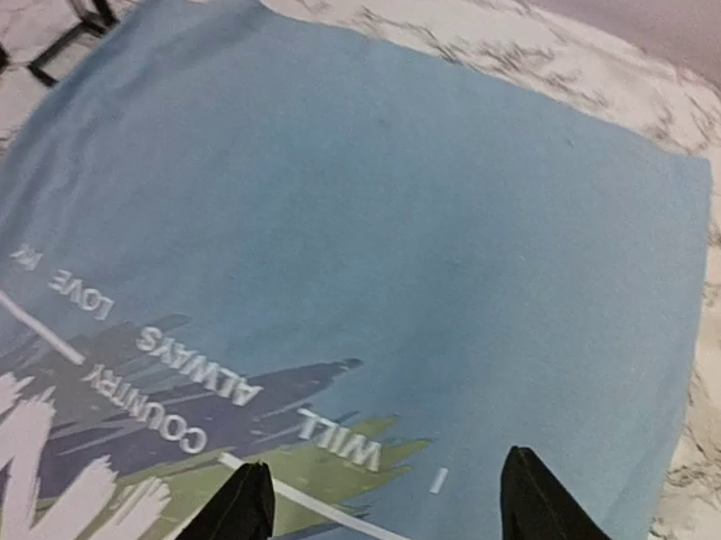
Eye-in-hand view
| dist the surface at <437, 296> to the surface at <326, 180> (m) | 0.086 |
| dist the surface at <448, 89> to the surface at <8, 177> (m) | 0.309 |
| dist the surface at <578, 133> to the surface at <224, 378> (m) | 0.250 |
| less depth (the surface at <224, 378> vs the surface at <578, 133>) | surface at <224, 378> |
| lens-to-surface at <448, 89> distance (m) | 0.266 |
